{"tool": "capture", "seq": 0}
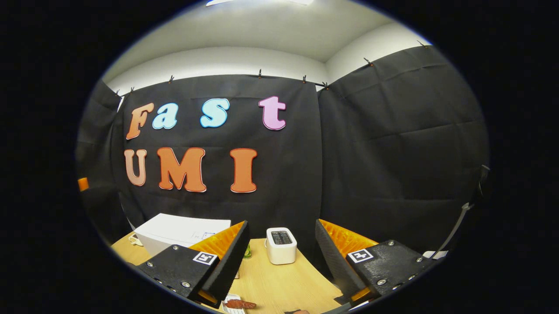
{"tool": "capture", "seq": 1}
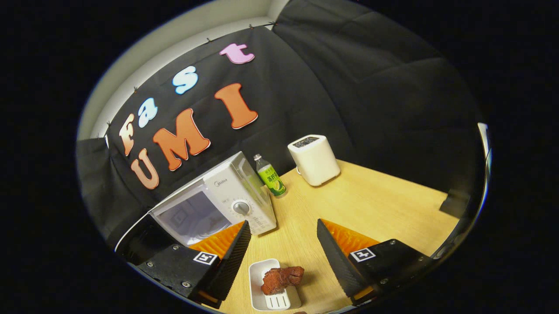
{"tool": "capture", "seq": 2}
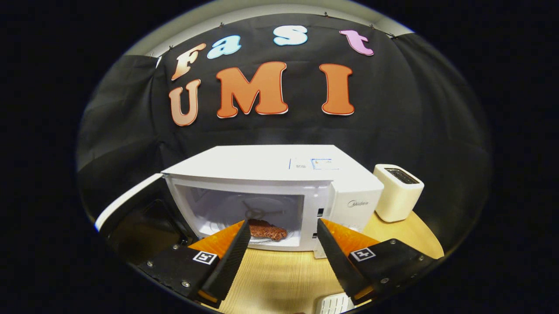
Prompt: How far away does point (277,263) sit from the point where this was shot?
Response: That's 25.7 centimeters.

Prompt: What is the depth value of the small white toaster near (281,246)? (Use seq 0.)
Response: Estimated at 51.6 centimeters.

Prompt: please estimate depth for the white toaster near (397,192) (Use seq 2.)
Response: 29.8 centimeters.

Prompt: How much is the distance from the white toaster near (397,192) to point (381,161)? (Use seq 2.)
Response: About 39.8 centimeters, straight-line.

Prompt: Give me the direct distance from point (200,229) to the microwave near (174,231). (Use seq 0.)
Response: Looks like 12.8 centimeters.

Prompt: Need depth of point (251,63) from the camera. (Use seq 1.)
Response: The depth is 67.9 centimeters.

